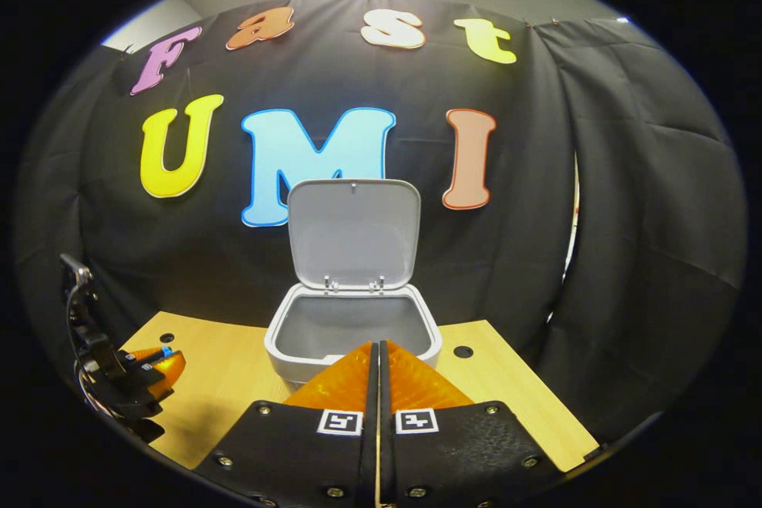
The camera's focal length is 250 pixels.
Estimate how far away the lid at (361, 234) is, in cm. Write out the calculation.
True size ≈ 19.0 cm
Edges: (289, 234), (417, 234)
Size in pixels = 417 - 289 = 128 px
Depth = focal length * true size / size in pixels = 250 * 19.0 / 128 = 37.1 cm
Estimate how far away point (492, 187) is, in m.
0.606
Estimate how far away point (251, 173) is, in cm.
49.0
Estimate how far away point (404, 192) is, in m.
0.336
